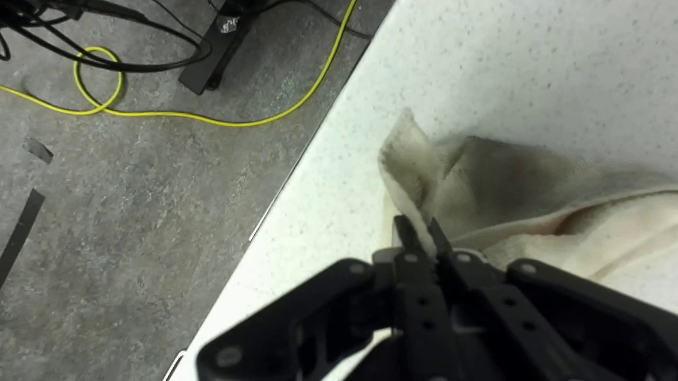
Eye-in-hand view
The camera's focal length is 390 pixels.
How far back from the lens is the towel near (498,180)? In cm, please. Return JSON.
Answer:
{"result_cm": 22.9}
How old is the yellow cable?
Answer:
Can't tell from the photo.
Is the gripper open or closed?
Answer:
The gripper looks closed, with its jaws together on the cloth.
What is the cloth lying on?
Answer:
The cloth is lying on the white speckled tabletop.
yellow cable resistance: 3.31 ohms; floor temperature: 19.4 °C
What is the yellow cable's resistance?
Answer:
3.31 ohms
